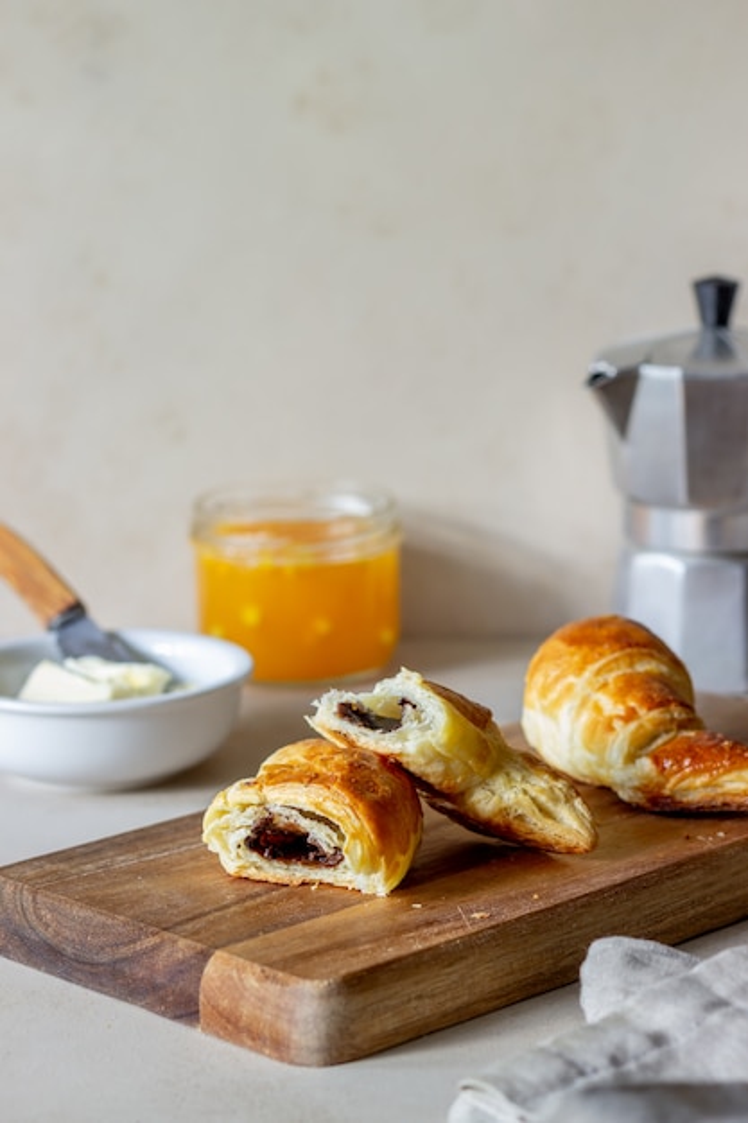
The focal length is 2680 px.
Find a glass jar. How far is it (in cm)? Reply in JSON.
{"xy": [300, 578], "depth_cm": 110.3}
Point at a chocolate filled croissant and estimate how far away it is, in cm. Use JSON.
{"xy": [458, 763], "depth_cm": 85.3}
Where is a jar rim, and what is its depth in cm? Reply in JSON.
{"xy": [295, 510], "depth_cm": 117.3}
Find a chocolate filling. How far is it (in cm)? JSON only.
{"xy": [289, 844], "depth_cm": 84.1}
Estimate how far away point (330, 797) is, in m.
0.823
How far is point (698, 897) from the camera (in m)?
0.850
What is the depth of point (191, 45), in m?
1.150
